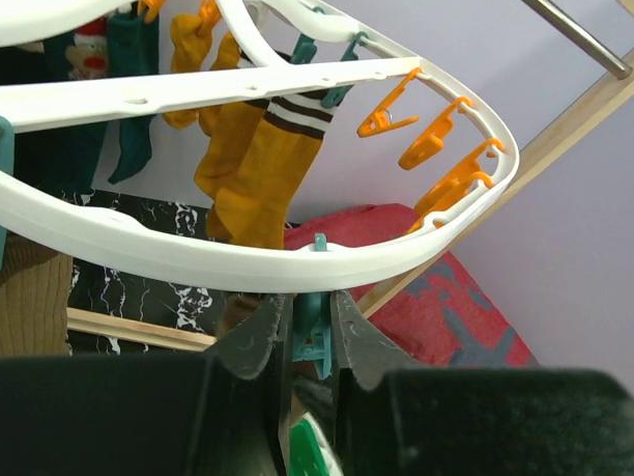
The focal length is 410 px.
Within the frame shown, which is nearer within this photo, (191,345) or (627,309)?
(191,345)

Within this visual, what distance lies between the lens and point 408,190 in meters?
0.90

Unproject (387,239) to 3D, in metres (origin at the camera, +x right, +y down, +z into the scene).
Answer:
(0.128, 0.002, 0.729)

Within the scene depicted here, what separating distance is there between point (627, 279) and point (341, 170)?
55.5cm

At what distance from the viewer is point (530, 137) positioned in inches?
33.88

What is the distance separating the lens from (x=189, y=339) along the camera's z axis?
1.857ft

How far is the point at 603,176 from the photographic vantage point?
2.501 ft

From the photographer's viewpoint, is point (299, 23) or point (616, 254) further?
point (616, 254)

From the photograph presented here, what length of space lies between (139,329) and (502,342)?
59.3cm

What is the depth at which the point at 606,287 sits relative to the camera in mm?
735

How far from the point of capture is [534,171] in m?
0.36

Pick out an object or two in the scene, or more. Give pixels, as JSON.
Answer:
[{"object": "teal clip", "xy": [311, 343]}, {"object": "hanger", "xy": [247, 263]}]

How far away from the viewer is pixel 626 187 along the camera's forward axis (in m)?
0.73

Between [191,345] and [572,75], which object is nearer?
[191,345]

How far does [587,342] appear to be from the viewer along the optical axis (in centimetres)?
74.8

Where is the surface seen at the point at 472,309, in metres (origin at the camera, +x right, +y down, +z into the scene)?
(0.280, 0.129, 0.720)

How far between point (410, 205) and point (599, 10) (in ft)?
1.57

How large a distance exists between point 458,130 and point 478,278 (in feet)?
1.20
